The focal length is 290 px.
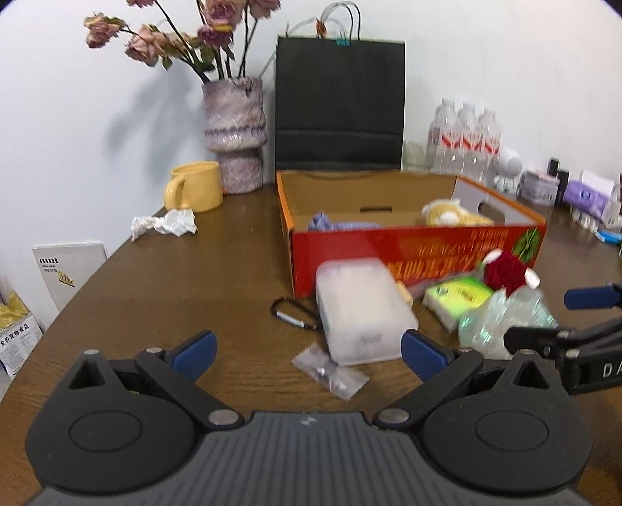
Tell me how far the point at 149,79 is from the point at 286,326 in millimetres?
688

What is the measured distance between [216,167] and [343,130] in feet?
0.813

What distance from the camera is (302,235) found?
0.775ft

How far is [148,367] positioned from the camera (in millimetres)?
77

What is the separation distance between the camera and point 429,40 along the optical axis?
1.626 ft

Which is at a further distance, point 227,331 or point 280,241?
point 280,241

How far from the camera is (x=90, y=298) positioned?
26.6 centimetres

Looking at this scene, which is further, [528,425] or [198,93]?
[198,93]

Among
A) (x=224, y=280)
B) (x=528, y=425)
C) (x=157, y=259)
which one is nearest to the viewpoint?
(x=528, y=425)

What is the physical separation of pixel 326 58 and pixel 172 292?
19.04 inches

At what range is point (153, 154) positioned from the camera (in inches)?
24.61

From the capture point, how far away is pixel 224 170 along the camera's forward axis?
21.85 inches

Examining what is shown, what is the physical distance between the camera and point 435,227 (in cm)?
25.0

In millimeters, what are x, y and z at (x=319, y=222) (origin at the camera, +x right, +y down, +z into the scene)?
(12, -44, 328)

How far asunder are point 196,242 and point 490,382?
379mm

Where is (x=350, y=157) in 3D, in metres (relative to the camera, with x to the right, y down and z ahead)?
(0.082, -0.201, 0.541)

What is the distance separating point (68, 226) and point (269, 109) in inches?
29.19

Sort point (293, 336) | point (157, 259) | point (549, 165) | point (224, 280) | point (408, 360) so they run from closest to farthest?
point (408, 360), point (293, 336), point (224, 280), point (157, 259), point (549, 165)

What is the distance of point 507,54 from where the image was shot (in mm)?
482

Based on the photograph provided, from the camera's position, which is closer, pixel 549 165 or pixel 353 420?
pixel 353 420

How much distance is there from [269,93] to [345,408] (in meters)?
0.612

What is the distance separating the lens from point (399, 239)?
25.1 centimetres

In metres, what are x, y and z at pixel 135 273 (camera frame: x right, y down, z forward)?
(-0.214, 0.016, 0.313)
